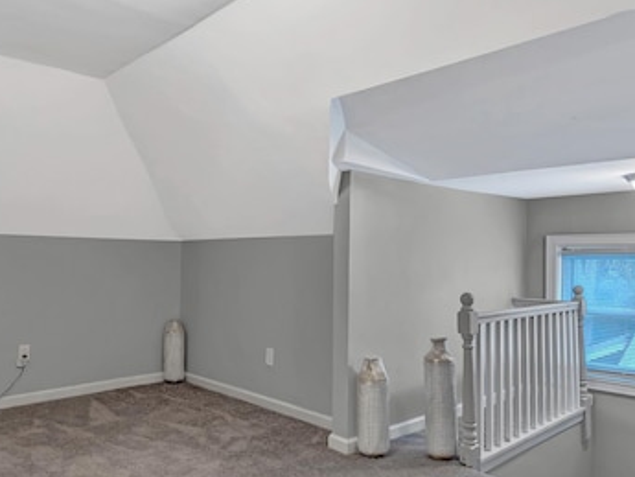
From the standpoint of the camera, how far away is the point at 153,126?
12.2 feet

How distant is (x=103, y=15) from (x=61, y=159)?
1482 millimetres

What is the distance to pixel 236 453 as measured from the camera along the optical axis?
315 cm

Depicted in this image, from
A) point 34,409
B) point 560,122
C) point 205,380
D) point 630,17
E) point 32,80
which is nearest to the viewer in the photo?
point 630,17

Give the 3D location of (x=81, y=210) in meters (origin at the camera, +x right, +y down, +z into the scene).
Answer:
(-1.80, -0.20, 4.20)

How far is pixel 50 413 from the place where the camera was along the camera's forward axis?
384 cm

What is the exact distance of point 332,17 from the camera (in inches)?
92.4

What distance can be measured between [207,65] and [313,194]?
0.97 meters

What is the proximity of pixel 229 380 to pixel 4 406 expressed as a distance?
1670 mm

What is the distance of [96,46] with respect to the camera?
3013mm

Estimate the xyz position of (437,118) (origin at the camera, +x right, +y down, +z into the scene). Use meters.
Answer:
(0.61, -0.61, 2.96)

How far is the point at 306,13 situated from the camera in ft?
7.83

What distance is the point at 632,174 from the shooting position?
348 centimetres

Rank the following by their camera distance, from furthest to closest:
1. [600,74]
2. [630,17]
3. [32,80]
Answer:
[32,80]
[600,74]
[630,17]

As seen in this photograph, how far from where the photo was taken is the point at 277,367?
4082mm

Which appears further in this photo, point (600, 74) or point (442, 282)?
point (442, 282)

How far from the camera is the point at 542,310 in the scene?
147 inches

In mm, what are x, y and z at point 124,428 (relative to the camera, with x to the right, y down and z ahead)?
(-1288, 1264, 3570)

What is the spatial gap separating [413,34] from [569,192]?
2898 mm

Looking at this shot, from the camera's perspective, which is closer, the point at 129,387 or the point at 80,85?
the point at 80,85

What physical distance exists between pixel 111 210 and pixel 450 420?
2.94 m

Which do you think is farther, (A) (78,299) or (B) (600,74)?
(A) (78,299)

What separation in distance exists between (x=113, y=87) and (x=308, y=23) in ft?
5.57
